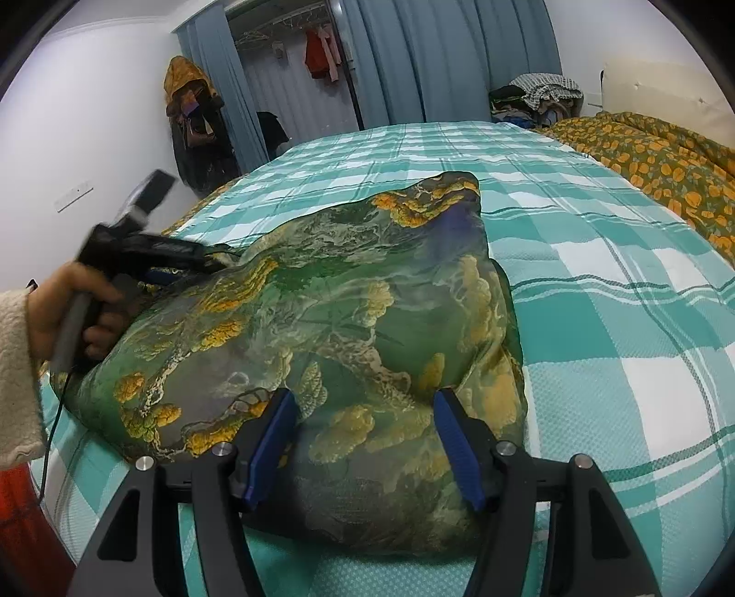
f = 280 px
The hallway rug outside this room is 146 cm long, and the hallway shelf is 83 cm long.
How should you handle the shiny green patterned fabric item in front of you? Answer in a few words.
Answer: Grip gently, without snagging the fabric
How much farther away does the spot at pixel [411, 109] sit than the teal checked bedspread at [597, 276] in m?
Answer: 1.82
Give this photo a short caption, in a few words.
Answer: Green patterned fabric on a checked bed
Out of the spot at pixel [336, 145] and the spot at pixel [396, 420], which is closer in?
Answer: spot at pixel [396, 420]
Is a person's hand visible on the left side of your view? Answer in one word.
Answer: Yes
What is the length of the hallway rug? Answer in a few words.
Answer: 146 cm
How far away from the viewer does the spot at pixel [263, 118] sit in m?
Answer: 2.52
